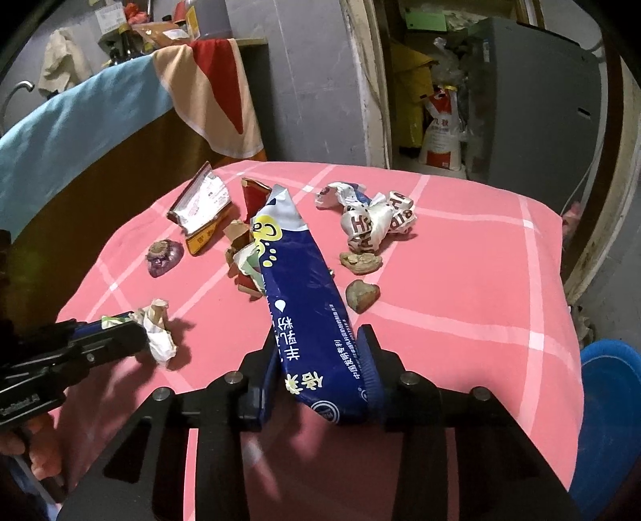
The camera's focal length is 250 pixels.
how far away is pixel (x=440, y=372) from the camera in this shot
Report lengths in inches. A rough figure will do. about 4 inches
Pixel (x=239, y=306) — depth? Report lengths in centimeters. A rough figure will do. about 15 centimeters
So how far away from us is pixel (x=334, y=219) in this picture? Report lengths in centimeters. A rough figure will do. about 20 centimeters
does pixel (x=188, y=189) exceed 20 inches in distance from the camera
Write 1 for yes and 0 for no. 0
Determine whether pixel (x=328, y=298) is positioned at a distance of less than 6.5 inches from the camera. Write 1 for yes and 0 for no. 1
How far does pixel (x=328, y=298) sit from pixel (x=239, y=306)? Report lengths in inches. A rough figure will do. about 3 inches
